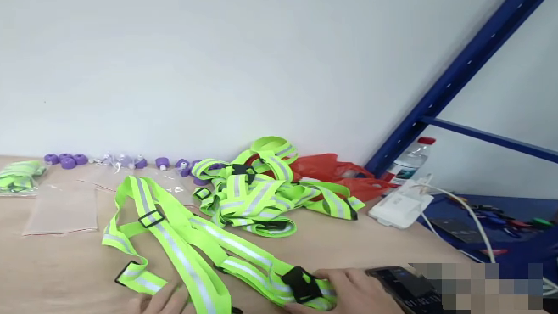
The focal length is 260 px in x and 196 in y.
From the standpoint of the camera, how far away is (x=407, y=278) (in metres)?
0.556

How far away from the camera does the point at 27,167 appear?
44.8 centimetres

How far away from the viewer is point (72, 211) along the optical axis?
1.298 ft

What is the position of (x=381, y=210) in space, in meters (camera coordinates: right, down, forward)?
(0.207, 0.168, 0.758)

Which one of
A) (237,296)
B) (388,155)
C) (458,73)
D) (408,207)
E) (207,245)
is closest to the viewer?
(237,296)

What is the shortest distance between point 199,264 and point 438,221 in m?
0.717

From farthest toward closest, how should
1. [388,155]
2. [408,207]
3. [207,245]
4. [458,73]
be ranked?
[388,155] > [458,73] > [408,207] > [207,245]

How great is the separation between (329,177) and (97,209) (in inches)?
25.15

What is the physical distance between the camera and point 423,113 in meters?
0.878

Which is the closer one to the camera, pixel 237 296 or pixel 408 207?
pixel 237 296

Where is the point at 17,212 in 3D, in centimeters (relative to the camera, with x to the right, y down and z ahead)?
(-46.2, 13.3, 33.4)

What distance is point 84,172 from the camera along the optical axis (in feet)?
1.740

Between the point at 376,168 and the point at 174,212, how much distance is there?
66.8cm

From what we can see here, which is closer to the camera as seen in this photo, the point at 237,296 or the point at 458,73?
the point at 237,296

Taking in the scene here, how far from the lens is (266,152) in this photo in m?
0.695

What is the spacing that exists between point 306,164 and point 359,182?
0.131m

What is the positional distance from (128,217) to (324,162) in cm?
58.0

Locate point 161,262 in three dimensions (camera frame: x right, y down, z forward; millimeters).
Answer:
(-172, 226, 375)

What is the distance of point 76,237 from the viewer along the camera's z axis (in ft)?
1.129

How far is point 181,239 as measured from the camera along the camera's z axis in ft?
1.378

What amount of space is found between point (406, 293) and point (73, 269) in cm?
52.1

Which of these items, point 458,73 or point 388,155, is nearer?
point 458,73

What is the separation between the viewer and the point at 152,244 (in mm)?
407
